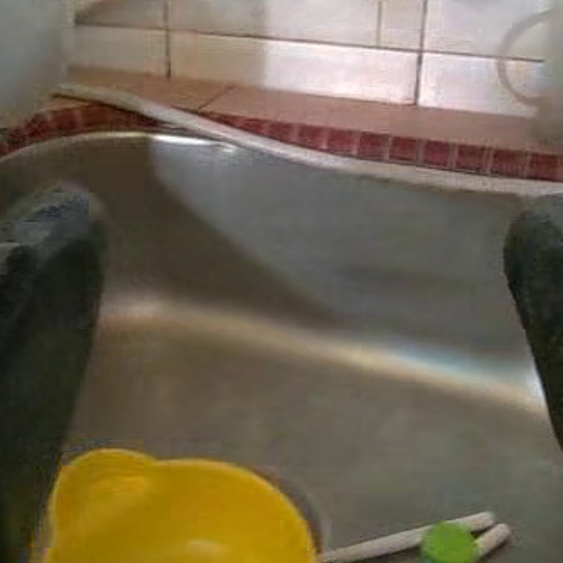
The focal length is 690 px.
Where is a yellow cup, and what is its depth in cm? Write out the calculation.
Position in the image: (166, 551)
Opposite edges: (50, 526), (307, 526)
Size in the image = 307 - 50 = 257 px
Real size: about 10.3 cm
Distance = focal length * real size / size in the image = 690 * 10.3 / 257 = 27.7 cm
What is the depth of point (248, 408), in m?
0.417
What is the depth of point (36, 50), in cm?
22.6
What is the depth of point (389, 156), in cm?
39.8
